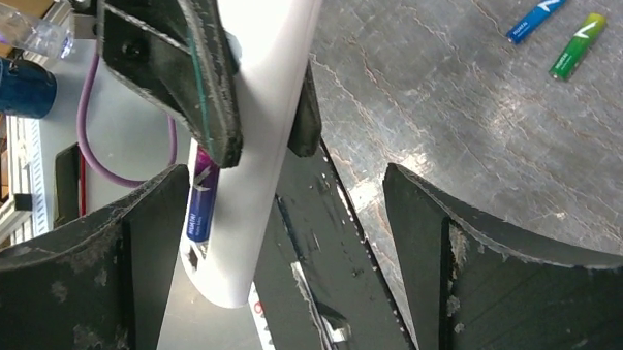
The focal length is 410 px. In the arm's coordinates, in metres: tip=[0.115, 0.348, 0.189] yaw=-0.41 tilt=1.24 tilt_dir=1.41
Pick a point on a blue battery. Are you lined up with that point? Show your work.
Blue battery: pixel (553, 2)
Going straight down, the gripper lands at: (284, 171)
Error right in the picture ≈ 0.097 m
Error up in the picture ≈ 0.121 m
Picture right, in the arm's axes = (cos(yaw), sin(yaw)) = (cos(-0.41), sin(-0.41)) = (0.917, -0.399)
Picture up, in the arm's axes = (-sin(yaw), cos(yaw)) = (0.399, 0.917)
Move = error right × picture right + error up × picture up = 0.097 × (0.917, -0.399) + 0.121 × (0.399, 0.917) = (0.137, 0.072) m
New position = tip + move = (0.115, 0.348) + (0.137, 0.072) = (0.252, 0.420) m
Distance to move = √(0.137² + 0.072²) = 0.155 m
Lined up (within 0.02 m)? 0.155 ≥ 0.02, so no
